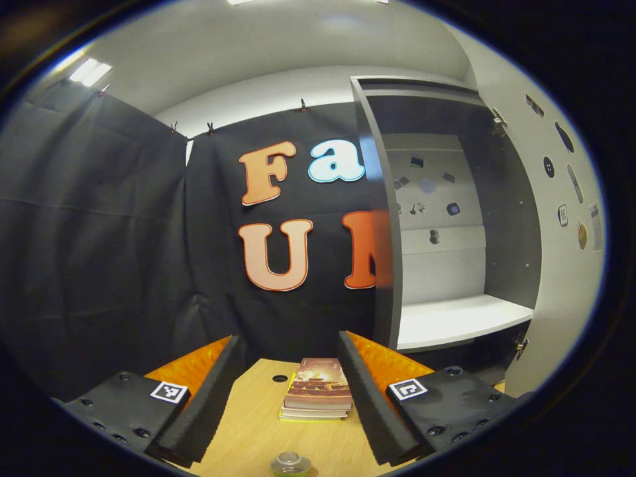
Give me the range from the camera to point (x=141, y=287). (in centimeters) Around 56.5 centimeters.
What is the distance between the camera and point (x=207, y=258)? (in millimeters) Estimated at 844 millimeters.
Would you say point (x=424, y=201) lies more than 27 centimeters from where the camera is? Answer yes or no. yes
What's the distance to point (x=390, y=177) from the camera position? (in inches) Roughly 12.9 inches.
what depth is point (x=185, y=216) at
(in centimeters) I'd estimate 85.4 centimeters.
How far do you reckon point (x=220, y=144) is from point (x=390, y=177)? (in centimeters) About 98.0 centimeters, straight-line.
